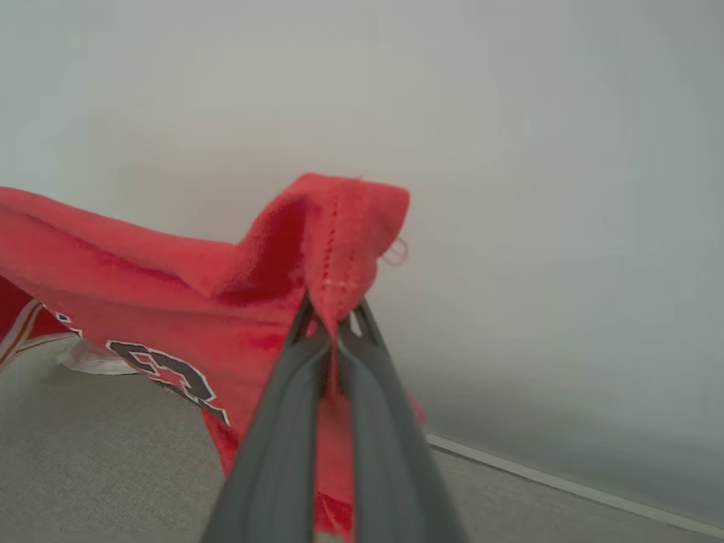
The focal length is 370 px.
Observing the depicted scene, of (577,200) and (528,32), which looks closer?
(528,32)

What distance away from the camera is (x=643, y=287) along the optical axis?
0.290 m

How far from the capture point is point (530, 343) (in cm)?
35.7

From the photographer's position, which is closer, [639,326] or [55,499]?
[55,499]

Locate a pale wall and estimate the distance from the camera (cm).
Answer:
[563, 188], 25.9 cm

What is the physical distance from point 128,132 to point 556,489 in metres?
0.483

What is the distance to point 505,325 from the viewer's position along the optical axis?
0.352m

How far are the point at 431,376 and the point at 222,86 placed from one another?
35.9 cm

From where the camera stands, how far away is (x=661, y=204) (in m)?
0.249

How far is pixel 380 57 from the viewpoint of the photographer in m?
0.234

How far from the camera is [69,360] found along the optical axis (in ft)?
1.092

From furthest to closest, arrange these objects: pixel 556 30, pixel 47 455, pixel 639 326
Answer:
pixel 639 326, pixel 47 455, pixel 556 30

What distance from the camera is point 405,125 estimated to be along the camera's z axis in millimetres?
258

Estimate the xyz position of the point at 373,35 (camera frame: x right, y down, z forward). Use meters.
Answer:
(0.007, -0.147, 0.226)

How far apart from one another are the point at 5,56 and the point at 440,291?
1.536ft

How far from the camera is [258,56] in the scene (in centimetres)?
25.0

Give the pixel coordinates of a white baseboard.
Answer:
(563, 486)

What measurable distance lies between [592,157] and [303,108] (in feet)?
0.643

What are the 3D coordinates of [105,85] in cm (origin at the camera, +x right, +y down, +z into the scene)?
(-22.4, -16.4, 29.6)
